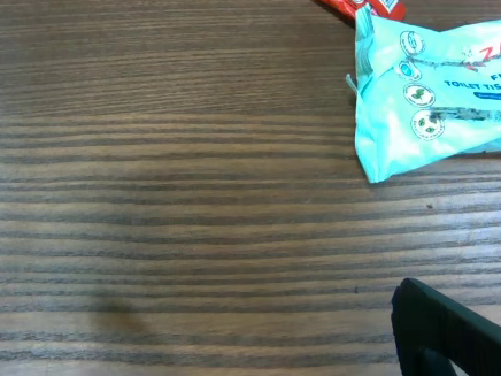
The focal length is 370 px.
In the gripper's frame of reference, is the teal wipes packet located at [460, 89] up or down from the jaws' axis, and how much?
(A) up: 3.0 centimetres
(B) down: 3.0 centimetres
(A) up: 3.0 centimetres

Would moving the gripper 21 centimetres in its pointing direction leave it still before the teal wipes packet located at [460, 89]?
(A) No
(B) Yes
(A) No

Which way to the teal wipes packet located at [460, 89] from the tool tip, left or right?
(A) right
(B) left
(A) right

